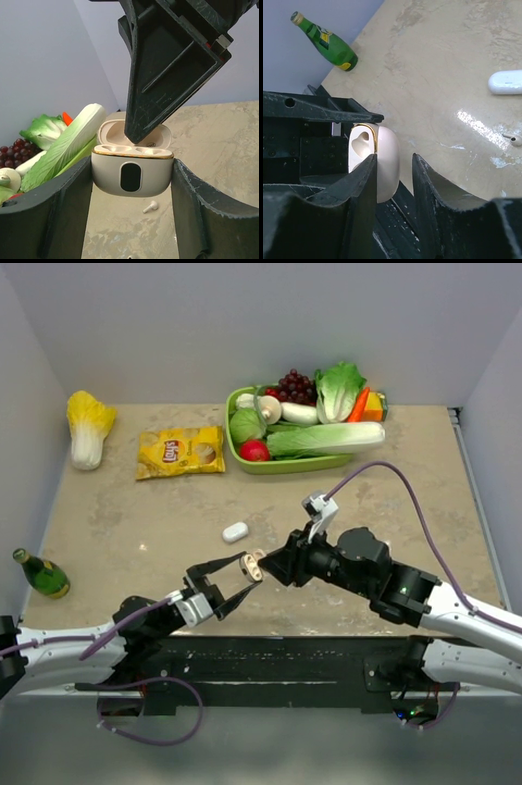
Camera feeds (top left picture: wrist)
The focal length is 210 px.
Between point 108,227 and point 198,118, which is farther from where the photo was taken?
point 198,118

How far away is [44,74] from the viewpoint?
0.77 m

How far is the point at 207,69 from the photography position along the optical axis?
0.457 feet

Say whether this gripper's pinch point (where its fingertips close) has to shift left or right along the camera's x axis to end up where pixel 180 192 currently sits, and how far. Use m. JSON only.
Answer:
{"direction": "right", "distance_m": 0.024}

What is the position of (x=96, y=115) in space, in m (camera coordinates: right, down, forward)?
(-0.090, -0.040, 0.596)

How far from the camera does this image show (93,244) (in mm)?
382

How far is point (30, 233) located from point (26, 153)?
2.076 feet

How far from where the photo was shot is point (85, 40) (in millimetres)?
900

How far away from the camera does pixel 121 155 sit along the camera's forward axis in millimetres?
127

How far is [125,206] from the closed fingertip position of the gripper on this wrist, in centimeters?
31.7

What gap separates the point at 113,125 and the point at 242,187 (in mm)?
322

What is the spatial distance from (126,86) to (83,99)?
0.647 ft

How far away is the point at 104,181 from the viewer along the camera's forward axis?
0.430ft

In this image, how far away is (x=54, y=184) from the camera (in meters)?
0.10

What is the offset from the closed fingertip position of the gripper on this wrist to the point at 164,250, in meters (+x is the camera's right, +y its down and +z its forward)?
(0.053, 0.162, 0.171)

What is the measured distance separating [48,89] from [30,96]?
7.3cm

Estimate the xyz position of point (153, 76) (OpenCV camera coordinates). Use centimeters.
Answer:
(1.7, -3.7, 14.7)

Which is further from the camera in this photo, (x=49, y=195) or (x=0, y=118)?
(x=0, y=118)

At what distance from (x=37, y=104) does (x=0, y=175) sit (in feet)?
0.94

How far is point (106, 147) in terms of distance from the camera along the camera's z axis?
13.8 cm

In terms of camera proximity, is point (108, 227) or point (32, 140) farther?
point (32, 140)

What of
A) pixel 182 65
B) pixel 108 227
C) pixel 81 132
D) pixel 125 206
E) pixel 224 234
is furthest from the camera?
pixel 81 132

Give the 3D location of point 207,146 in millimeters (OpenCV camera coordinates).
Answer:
(192, 42, 506)

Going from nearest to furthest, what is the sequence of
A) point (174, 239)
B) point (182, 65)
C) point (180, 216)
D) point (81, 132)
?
point (180, 216), point (182, 65), point (174, 239), point (81, 132)

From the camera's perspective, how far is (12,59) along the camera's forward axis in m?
0.69

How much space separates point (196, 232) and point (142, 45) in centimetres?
12.2

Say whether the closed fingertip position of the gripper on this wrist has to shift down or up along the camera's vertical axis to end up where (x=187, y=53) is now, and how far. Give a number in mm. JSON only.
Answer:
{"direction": "up", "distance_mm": 78}
